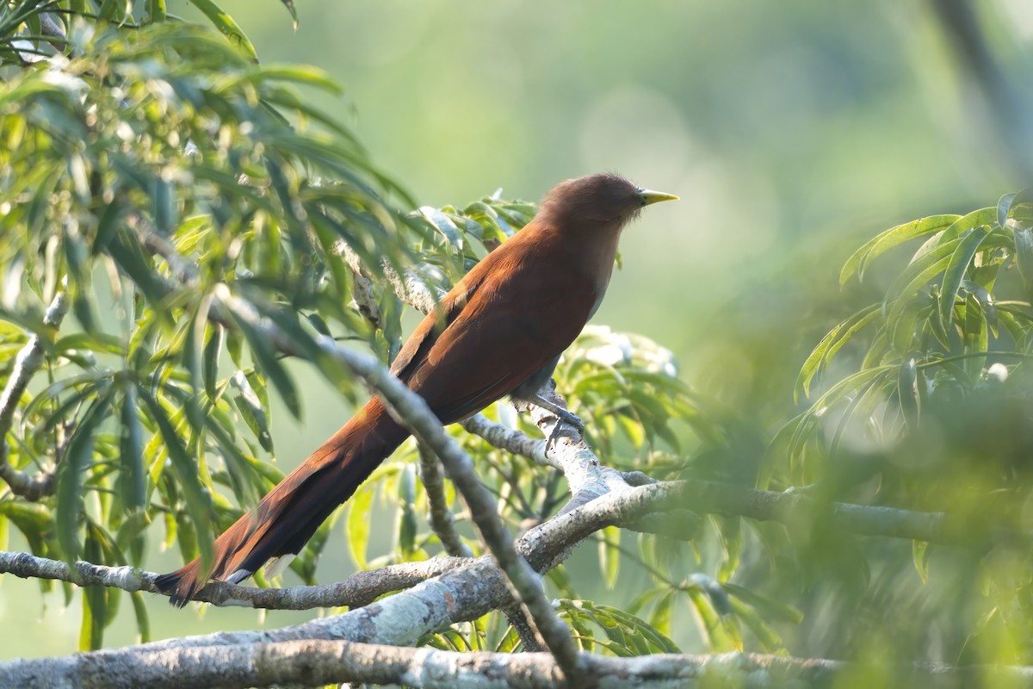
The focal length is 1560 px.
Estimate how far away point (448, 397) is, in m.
1.022
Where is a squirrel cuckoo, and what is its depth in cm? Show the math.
Position in the image: (453, 364)
Edge pixels: (176, 605), (655, 191)
Span in pixels = sqrt((655 - 176)^2 + (605 - 191)^2) = 633 px
Real span ≈ 43.0 cm
Depth = focal length * real span / span in pixels = 1560 * 43.0 / 633 = 106.0 cm
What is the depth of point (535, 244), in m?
1.127
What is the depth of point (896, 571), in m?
0.566
